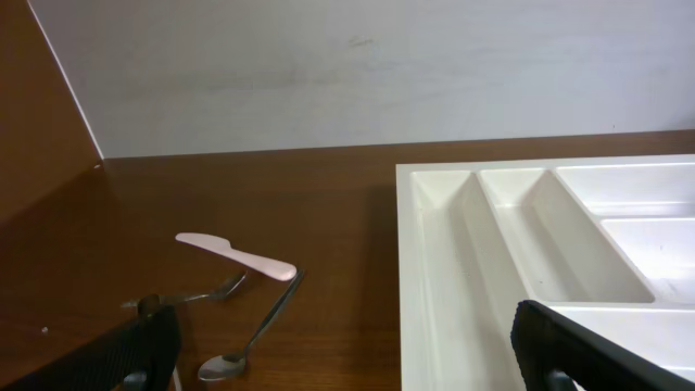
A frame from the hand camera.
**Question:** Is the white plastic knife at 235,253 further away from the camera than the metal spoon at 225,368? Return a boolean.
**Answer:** true

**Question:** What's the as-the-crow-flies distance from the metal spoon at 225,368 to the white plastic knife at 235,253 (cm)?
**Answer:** 14.6 cm

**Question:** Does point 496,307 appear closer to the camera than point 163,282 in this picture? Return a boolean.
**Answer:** true

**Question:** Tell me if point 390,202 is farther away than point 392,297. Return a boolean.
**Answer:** true

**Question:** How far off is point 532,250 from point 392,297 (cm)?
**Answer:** 15.6 cm

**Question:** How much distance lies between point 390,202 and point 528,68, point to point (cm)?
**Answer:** 30.9 cm

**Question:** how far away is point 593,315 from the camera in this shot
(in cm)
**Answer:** 23.3 cm

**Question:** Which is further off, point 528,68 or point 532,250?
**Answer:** point 528,68

